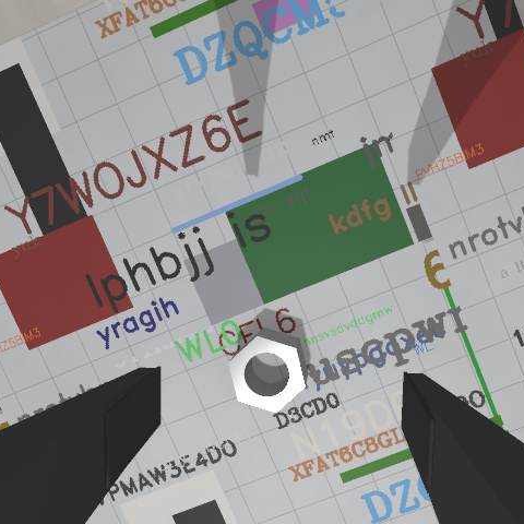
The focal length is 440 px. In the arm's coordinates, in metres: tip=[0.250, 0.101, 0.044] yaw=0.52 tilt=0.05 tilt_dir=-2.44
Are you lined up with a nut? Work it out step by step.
Nut: pixel (260, 388)
Going straight down, the gripper lands at: (312, 311)
Error right in the image ≈ -0.028 m
Error up in the image ≈ -0.044 m
Image right, in the arm's axes = (cos(yaw), sin(yaw)) = (cos(0.52), sin(0.52)) = (0.868, 0.497)
Image up, in the arm's axes = (-sin(yaw), cos(yaw)) = (-0.497, 0.868)
Move = error right × image right + error up × image up = -0.028 × (0.868, 0.497) + (-0.044) × (-0.497, 0.868) = (-0.002, -0.052) m
Goal = tip + move = (0.250, 0.101) + (-0.002, -0.052) = (0.248, 0.049) m
Length of the move = √((-0.002)² + (-0.052)²) = 0.052 m
Lined up (within 0.02 m)? 0.052 ≥ 0.02, so no
